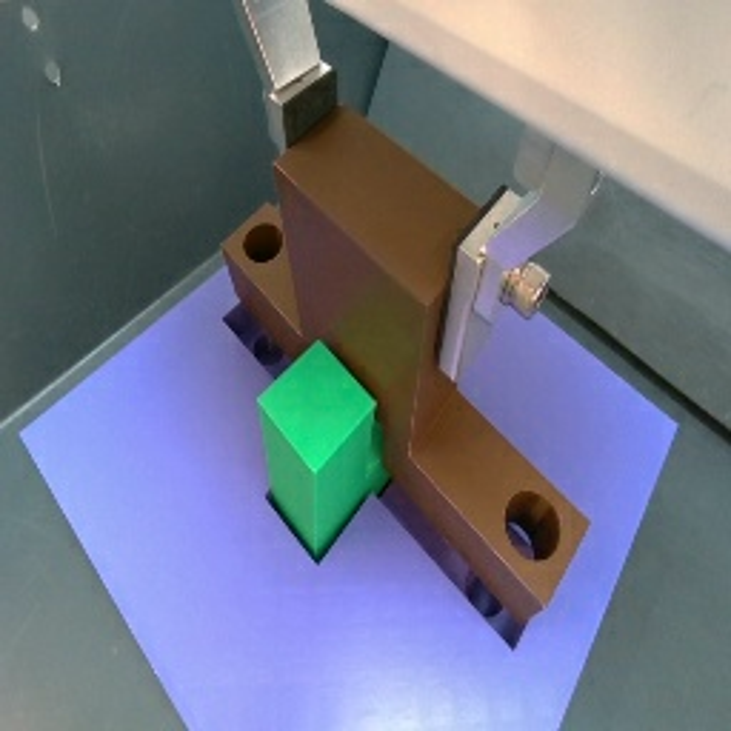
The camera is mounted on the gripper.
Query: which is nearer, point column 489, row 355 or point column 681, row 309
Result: point column 489, row 355
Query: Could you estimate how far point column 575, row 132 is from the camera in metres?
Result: 0.067
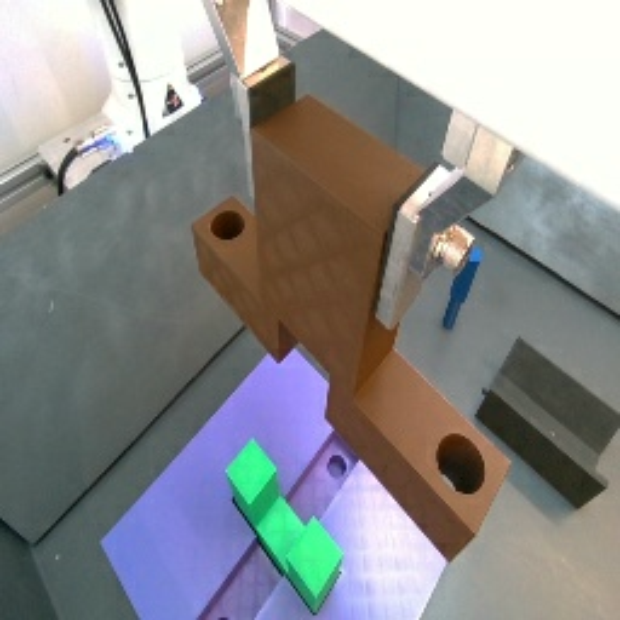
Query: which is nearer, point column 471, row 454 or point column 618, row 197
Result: point column 618, row 197
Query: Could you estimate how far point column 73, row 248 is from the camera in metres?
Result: 0.383
